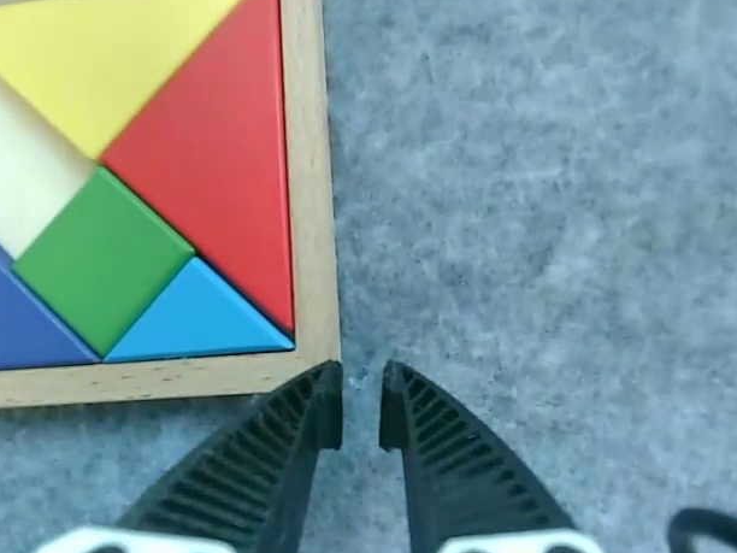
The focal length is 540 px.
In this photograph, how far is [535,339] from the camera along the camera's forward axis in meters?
0.14

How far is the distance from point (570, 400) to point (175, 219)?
109 millimetres

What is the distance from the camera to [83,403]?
0.479 ft

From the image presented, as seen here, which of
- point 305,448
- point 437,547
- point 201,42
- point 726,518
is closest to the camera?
point 437,547

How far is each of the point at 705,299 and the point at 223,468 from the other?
11.7 centimetres

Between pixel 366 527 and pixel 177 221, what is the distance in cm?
9.0

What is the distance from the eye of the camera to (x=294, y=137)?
142mm

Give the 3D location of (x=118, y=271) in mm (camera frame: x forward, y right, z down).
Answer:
(140, -64, -1)

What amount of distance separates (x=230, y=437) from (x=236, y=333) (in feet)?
0.14

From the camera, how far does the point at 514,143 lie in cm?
14.3

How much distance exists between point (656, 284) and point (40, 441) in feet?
0.54

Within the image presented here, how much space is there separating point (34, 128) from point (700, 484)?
0.20 metres

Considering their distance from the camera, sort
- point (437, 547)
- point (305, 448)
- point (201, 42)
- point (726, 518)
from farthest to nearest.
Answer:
1. point (201, 42)
2. point (726, 518)
3. point (305, 448)
4. point (437, 547)

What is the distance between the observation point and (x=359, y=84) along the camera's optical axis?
0.492ft

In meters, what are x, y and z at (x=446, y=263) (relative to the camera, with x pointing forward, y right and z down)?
(0.141, 0.020, -0.003)

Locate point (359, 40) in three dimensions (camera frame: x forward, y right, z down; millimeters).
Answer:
(152, -3, -66)

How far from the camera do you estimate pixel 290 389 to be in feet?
0.37

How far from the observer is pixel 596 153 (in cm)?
13.9

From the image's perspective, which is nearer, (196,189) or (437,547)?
(437,547)

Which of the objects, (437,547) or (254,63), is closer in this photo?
(437,547)

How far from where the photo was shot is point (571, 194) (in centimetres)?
13.9

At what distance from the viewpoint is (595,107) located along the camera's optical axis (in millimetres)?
141
